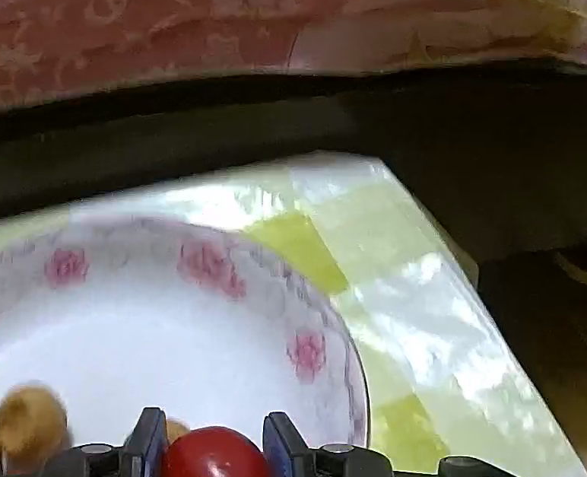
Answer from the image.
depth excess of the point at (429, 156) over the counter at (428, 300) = 99 millimetres
